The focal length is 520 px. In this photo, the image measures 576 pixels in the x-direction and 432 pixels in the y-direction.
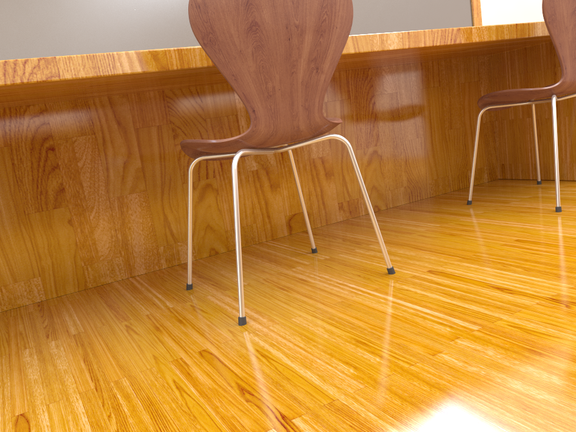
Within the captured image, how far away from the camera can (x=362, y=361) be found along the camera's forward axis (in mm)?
859

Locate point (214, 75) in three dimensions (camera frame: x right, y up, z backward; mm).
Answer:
(-201, 386, -1431)

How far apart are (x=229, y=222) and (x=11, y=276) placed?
0.68 m

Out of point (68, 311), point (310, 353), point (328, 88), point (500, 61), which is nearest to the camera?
point (310, 353)

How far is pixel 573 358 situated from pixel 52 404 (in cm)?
83

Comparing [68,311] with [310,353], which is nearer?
[310,353]

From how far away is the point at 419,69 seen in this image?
2.14 metres

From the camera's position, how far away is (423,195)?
2.20 meters

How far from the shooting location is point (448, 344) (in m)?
0.87

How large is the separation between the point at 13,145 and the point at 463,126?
68.9 inches

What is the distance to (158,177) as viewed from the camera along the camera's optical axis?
5.44ft

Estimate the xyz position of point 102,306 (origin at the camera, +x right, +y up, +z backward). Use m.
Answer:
(-0.49, -0.24, -1.38)

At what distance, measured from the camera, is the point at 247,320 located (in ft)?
3.68

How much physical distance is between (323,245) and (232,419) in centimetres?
98

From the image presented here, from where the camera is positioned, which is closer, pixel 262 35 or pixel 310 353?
pixel 310 353

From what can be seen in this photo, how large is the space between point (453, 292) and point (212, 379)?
539mm

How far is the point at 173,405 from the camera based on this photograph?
2.65 ft

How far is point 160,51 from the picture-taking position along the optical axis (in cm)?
119

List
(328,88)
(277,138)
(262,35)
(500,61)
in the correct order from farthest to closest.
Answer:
(500,61)
(328,88)
(277,138)
(262,35)

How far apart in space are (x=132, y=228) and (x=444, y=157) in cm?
134

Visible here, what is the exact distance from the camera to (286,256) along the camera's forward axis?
1.61 metres

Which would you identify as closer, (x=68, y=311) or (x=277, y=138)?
(x=277, y=138)

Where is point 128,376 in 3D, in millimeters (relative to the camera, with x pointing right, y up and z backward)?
(-287, -289, -935)
